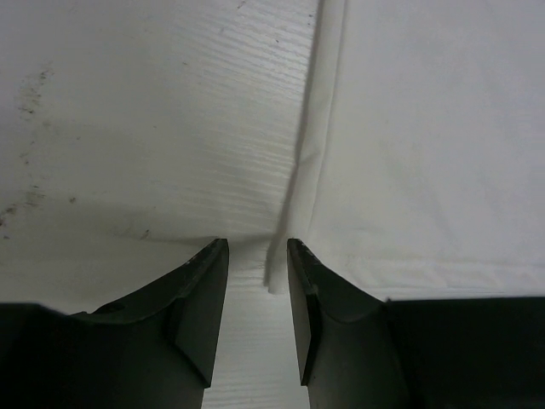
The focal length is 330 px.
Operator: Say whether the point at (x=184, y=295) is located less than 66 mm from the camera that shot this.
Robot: No
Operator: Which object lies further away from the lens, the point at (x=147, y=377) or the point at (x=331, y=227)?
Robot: The point at (x=331, y=227)
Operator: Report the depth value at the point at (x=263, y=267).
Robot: Approx. 164 mm
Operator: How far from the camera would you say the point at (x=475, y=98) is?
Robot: Approx. 175 mm
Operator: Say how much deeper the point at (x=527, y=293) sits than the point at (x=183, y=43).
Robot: Approx. 110 mm
